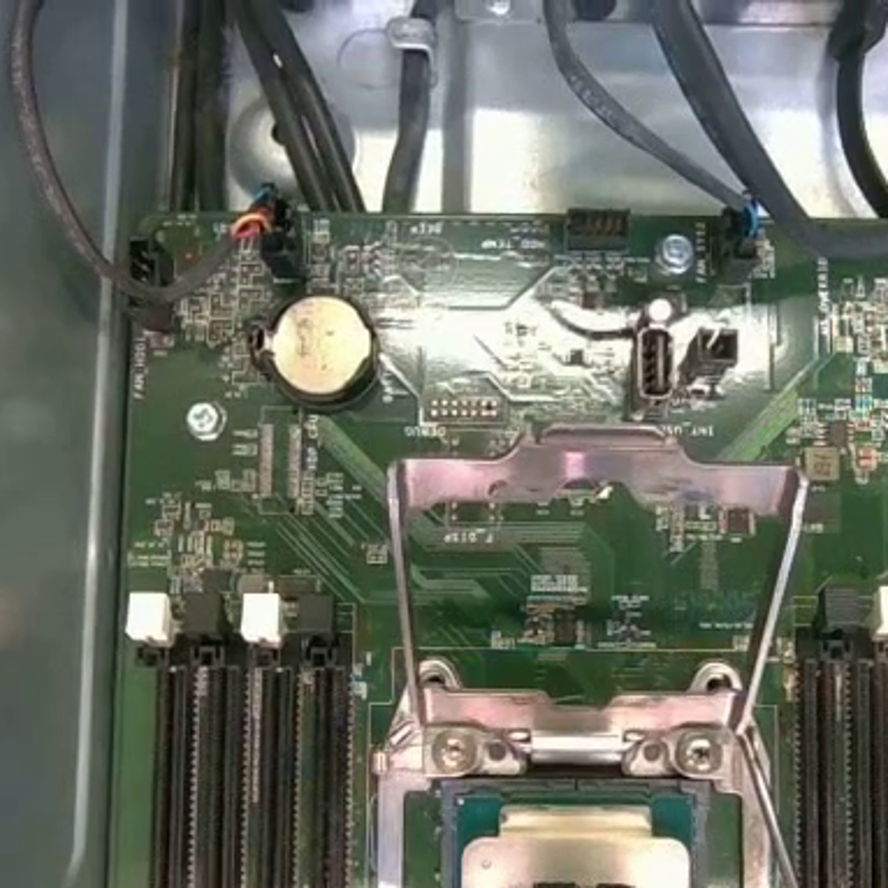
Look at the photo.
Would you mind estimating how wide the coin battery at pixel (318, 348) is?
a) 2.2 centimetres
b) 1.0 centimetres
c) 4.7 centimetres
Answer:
a
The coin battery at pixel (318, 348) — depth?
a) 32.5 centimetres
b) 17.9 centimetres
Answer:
b
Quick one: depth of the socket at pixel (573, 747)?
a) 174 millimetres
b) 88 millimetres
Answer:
a
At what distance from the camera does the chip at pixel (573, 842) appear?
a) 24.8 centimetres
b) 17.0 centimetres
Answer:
b
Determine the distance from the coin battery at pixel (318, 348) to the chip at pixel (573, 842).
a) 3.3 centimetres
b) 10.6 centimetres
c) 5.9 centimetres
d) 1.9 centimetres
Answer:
b
